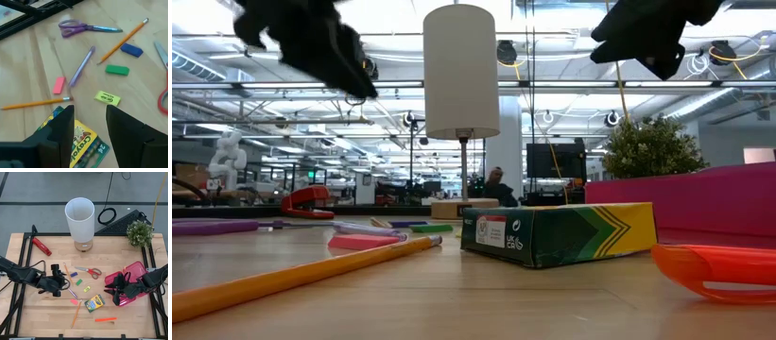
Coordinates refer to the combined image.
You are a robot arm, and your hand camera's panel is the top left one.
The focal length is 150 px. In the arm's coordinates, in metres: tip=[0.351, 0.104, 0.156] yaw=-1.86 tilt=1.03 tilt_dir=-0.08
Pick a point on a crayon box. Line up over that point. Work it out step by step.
Crayon box: at (81, 142)
Going straight down, the gripper lands at: (117, 156)
Offset right in the picture ≈ -0.048 m
Offset up in the picture ≈ 0.019 m
Picture right, in the arm's axes = (cos(yaw), sin(yaw)) = (cos(-1.86), sin(-1.86)) = (-0.285, -0.958)
Picture up, in the arm's axes = (-sin(yaw), cos(yaw)) = (0.958, -0.285)
Move = offset right * picture right + offset up * picture up = -0.048 * (-0.285, -0.958) + 0.019 * (0.958, -0.285) = (0.032, 0.041) m
Target = tip + move = (0.351, 0.104) + (0.032, 0.041) = (0.383, 0.145) m
Length of the move = sqrt(0.032^2 + 0.041^2) = 0.052 m
Lined up before the move (within 0.02 m)? 0.052 >= 0.02, so no
